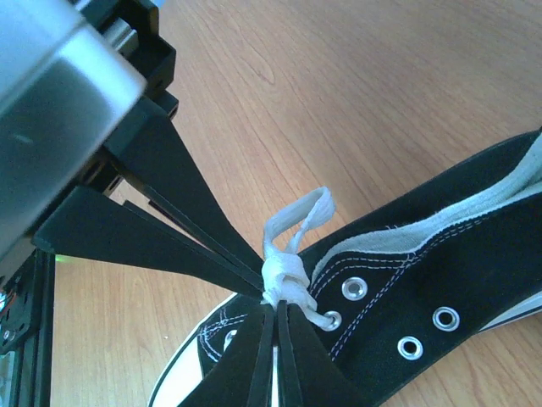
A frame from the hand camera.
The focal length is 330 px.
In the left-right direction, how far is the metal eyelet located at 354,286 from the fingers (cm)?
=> Maybe 3.1 cm right.
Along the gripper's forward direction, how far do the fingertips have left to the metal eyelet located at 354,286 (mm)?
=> About 31 mm along the axis.
